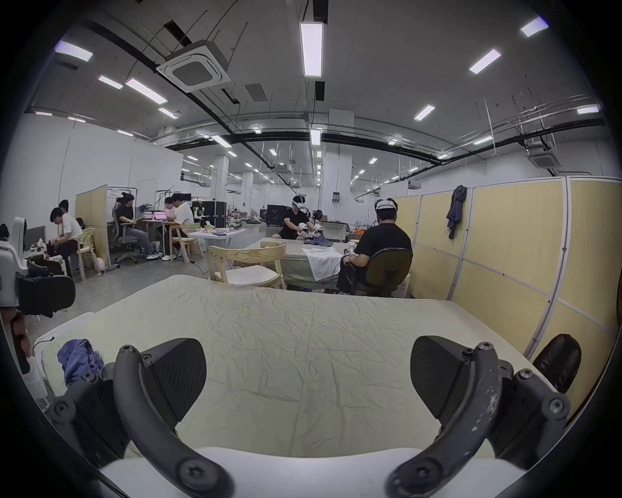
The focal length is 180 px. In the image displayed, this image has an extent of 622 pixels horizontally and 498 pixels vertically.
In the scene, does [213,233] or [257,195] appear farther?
[257,195]

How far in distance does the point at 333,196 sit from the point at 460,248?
5436 mm

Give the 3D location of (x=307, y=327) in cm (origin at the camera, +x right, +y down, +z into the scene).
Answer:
(-1.7, 32.8, 73.3)

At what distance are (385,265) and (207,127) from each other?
8.112 m

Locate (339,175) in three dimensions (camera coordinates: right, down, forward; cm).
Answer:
(101.8, -272.3, 635.7)

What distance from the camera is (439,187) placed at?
694.5 cm

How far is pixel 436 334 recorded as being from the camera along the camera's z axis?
662 millimetres

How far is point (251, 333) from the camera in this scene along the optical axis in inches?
25.56

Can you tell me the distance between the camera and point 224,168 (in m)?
7.389

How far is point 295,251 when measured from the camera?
2207mm

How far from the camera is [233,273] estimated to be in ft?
4.573

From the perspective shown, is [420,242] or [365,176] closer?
[420,242]

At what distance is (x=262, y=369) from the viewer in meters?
0.475

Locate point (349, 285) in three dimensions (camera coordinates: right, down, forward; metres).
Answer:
(0.410, 0.384, 1.931)

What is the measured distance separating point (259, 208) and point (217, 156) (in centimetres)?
340.1

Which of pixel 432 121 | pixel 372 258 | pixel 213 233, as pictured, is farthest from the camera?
pixel 432 121

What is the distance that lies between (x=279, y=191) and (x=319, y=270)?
7.198 meters

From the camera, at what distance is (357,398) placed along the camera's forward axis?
1.270 feet

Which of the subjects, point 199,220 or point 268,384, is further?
point 199,220

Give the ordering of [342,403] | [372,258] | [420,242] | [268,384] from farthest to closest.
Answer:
1. [420,242]
2. [372,258]
3. [268,384]
4. [342,403]

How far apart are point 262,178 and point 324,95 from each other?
4.753 m

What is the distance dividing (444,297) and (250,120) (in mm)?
7649

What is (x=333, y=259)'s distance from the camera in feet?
6.715
